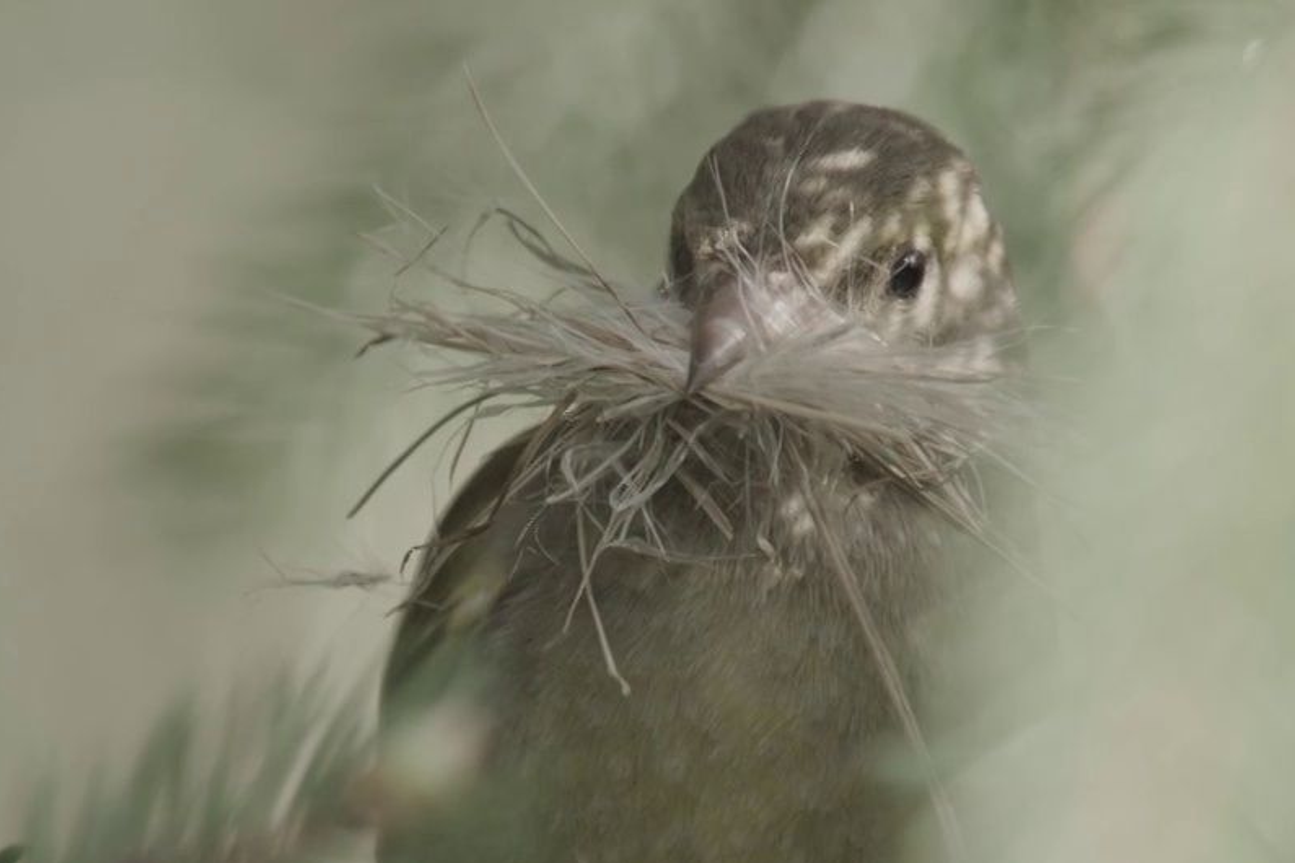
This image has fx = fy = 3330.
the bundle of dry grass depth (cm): 24.4
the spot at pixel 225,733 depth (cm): 19.1
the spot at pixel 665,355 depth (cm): 24.0
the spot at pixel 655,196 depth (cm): 28.5
